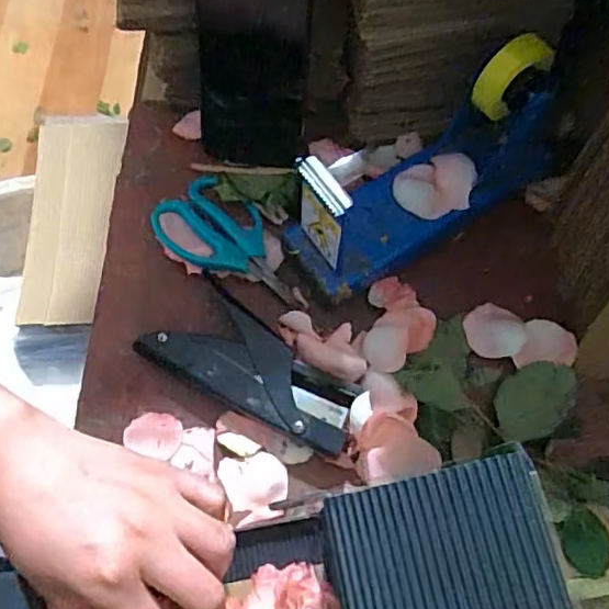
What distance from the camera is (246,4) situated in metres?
0.428

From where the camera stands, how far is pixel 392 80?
45.9cm

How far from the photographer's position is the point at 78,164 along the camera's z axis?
0.616 metres

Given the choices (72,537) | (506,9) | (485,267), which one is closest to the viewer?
(72,537)

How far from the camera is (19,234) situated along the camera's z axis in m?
1.098

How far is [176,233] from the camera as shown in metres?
0.460

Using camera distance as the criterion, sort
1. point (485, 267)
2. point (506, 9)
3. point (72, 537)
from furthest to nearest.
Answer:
point (485, 267), point (506, 9), point (72, 537)

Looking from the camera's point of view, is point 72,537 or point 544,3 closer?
point 72,537

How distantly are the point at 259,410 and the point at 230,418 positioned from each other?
24 mm

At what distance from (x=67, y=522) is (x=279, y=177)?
0.961 ft

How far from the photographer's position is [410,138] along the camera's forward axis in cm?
49.4

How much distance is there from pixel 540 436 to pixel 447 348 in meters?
0.082

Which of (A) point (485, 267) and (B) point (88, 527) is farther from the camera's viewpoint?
(A) point (485, 267)

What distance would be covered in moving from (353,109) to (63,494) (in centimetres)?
34.4

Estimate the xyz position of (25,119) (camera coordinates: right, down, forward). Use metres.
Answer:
(-0.690, -0.459, 1.547)

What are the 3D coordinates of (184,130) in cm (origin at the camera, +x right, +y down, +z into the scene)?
(-9.7, -14.2, 50.9)

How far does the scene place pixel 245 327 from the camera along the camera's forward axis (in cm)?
43.3

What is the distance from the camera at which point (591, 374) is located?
0.425 m

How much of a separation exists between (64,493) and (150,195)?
262mm

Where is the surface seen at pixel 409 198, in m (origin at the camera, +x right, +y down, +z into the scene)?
(0.075, -0.076, 0.447)

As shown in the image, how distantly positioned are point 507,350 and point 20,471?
12.15 inches

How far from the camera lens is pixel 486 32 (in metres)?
0.425

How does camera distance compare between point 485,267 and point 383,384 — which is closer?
point 383,384
